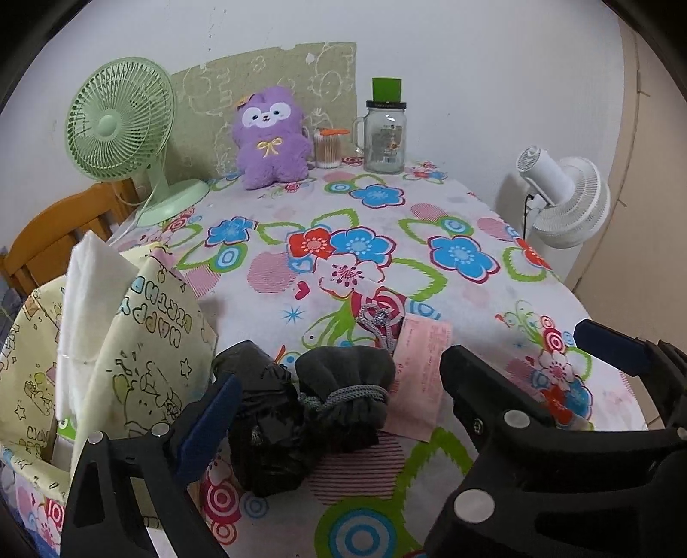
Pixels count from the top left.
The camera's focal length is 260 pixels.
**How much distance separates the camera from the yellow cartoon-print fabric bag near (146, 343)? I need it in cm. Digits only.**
10.2

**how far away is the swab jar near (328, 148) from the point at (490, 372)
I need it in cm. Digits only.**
50.4

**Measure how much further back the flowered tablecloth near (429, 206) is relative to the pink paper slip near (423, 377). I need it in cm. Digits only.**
18.9

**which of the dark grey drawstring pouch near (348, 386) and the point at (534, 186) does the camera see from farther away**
point at (534, 186)

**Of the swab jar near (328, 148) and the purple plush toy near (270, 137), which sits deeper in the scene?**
swab jar

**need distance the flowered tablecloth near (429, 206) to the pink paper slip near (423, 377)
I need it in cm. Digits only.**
27.5

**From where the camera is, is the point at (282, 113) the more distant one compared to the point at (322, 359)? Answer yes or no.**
yes

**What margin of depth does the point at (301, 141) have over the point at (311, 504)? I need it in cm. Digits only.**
29.5

